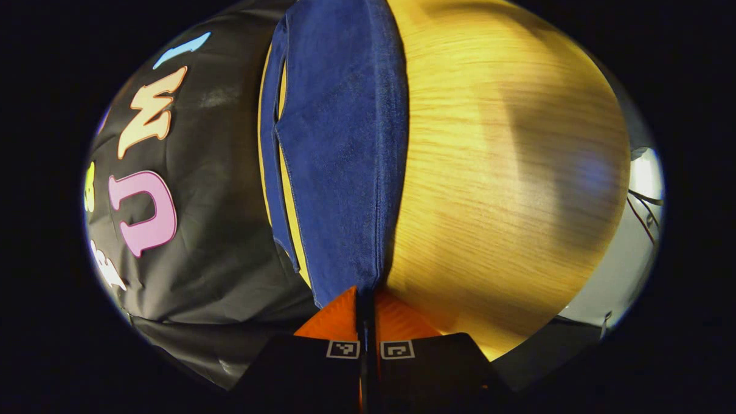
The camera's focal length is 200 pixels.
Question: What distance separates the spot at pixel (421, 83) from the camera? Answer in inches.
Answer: roughly 2.6 inches

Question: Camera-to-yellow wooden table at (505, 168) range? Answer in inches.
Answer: roughly 2.0 inches

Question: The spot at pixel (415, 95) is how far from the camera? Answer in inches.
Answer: roughly 2.8 inches

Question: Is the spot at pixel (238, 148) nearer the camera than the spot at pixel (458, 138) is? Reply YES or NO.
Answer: NO

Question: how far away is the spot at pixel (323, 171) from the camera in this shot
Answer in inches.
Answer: roughly 5.9 inches

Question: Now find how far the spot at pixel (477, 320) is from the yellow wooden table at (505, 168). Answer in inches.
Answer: roughly 3.2 inches

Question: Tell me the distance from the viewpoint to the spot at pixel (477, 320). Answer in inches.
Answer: roughly 2.7 inches

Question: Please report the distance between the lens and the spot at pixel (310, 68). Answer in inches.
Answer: roughly 5.3 inches

